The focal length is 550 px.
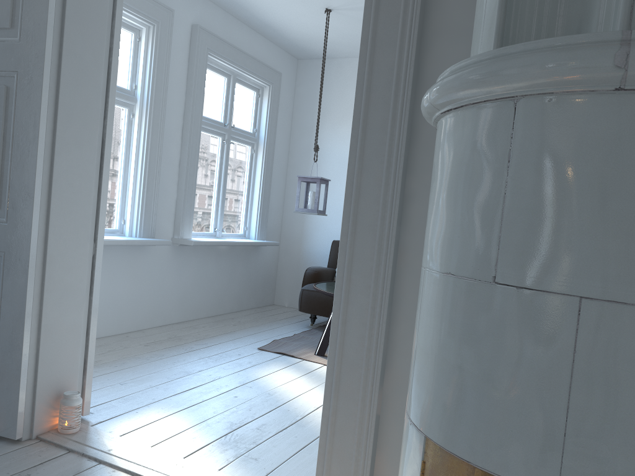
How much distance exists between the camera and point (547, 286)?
2.85ft

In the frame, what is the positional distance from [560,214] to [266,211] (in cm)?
511

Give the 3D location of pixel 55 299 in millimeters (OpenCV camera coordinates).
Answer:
(-1098, 216, 2305)

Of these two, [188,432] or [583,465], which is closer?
[583,465]

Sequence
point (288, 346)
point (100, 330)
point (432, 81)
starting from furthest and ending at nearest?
1. point (288, 346)
2. point (100, 330)
3. point (432, 81)

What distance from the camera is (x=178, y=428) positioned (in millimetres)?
2545

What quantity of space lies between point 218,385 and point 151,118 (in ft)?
7.03

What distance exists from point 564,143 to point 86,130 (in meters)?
2.06

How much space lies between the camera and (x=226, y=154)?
17.3 ft

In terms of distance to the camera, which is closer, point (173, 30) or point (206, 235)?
point (173, 30)

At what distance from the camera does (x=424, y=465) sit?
1060 millimetres

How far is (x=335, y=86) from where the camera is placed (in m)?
6.04

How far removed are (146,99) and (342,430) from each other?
331cm

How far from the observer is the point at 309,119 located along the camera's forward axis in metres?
6.17

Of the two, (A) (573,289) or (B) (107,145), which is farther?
(B) (107,145)

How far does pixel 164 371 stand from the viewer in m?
3.39

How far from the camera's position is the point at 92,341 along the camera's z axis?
2.51 metres

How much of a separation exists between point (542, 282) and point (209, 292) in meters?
4.58

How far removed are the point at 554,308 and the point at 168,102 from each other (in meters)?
4.09

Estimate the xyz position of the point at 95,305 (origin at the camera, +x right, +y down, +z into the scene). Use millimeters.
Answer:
(-1012, 260, 2502)

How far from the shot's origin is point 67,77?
88.1 inches

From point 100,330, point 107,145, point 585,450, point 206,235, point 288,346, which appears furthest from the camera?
point 206,235

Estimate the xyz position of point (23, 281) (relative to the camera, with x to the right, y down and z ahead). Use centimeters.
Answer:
(-117, 13, 218)
